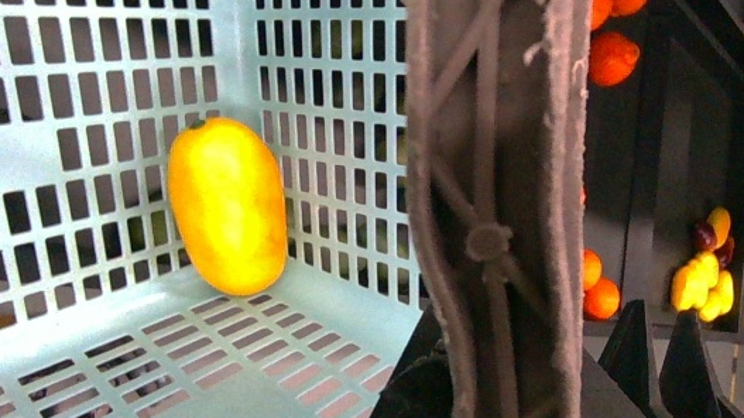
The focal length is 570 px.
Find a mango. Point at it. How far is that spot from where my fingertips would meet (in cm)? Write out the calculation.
Where the fingertips would meet: at (480, 308), depth ≈ 10.2 cm
Mango: at (228, 204), depth ≈ 30.2 cm
Forward = object depth - fingertip depth = 30.2 - 10.2 = 20.0 cm
Right of the fingertips ≈ -11.8 cm
Down from the fingertips ≈ -1.4 cm
Total distance = √(forward² + right² + down²) = √(20.0² + (-11.8)² + (-1.4)²) = 23.3 cm
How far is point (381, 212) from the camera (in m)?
0.312
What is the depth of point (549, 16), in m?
0.065
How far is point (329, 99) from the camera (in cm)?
31.2
